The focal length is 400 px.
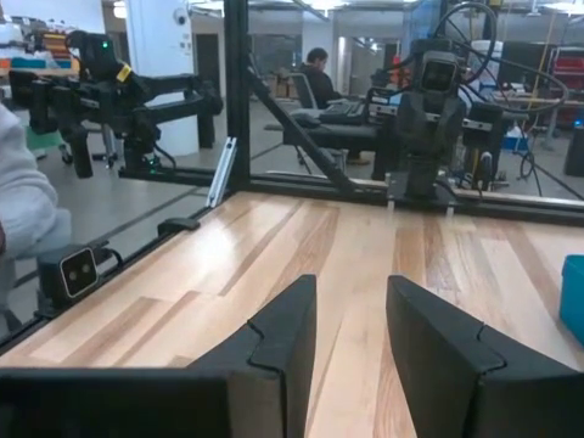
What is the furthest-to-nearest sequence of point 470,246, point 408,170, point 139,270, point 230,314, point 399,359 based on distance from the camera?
point 408,170, point 470,246, point 139,270, point 230,314, point 399,359

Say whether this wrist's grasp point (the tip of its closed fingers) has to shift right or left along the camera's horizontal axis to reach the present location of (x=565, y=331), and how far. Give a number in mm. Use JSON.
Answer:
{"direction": "right", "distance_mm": 266}

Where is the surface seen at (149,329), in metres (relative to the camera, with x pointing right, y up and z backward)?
(-0.138, -0.107, -0.388)

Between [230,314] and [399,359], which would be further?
[230,314]

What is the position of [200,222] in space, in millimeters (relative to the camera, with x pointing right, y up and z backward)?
(-149, -5, -654)

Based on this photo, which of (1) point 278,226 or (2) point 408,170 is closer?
(1) point 278,226

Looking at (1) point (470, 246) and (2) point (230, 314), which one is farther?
(1) point (470, 246)

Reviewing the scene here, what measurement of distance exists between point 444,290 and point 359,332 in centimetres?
14.2

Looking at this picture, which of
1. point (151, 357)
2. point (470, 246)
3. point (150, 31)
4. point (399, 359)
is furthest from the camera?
point (150, 31)

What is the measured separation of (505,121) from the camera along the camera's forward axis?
53.8 cm

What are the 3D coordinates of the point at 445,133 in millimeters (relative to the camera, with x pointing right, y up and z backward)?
(208, 116, -519)

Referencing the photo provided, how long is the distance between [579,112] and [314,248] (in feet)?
14.748

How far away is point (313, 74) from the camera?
11.149ft

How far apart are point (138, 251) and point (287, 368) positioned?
525 mm

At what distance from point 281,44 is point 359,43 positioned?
0.702 m

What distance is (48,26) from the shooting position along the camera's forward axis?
3.437m

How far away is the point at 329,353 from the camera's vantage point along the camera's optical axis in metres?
0.357

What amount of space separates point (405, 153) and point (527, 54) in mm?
4119

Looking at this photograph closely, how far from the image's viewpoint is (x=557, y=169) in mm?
3797

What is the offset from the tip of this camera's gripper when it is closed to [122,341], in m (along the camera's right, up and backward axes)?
(-0.173, -0.094, -0.263)

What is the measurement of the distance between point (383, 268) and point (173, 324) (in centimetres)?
26.9

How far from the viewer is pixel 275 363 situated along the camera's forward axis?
60 mm

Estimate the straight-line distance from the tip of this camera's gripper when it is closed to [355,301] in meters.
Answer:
0.342

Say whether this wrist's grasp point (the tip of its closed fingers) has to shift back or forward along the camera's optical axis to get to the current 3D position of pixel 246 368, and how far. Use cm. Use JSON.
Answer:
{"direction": "back", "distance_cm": 5.0}

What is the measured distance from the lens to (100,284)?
461mm

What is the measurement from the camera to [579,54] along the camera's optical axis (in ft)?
12.070

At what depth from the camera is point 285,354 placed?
0.063 meters
